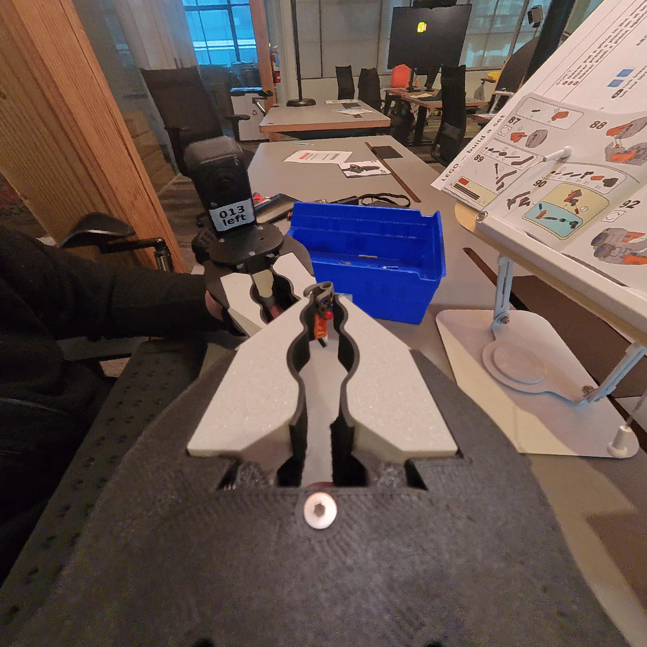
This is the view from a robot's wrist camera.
Tell me the distance from the viewpoint to the spot at pixel column 605, row 146. (Unit: centimeters) Answer: Looks like 24.4 cm.
Tell me the distance from the viewpoint to the spot at pixel column 416, row 35. (Unit: centimeters) Answer: Looks like 445.5 cm.
Tell me the distance from the viewpoint to the spot at pixel column 310, row 436. (Unit: centimeters) Answer: Looks like 30.9 cm.
Tell me the distance from the viewpoint to the spot at pixel column 40, row 143. (Unit: centimeters) Answer: Looks like 46.3 cm.
